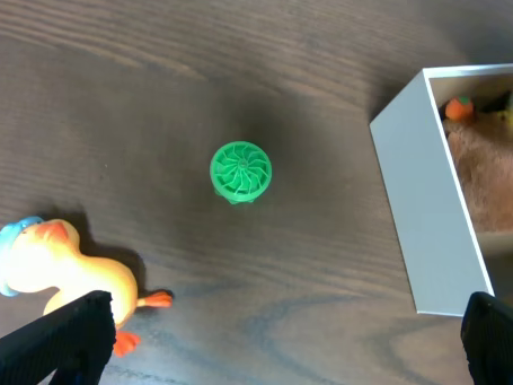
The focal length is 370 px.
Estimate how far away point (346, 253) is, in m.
0.332
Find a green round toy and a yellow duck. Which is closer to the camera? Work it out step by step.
Green round toy: pixel (241, 163), depth ≈ 30.4 cm
Yellow duck: pixel (36, 261), depth ≈ 24.1 cm
Comparison: 24.1 < 30.4
Closer: yellow duck
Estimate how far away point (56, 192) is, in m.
0.297
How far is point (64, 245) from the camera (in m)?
0.253
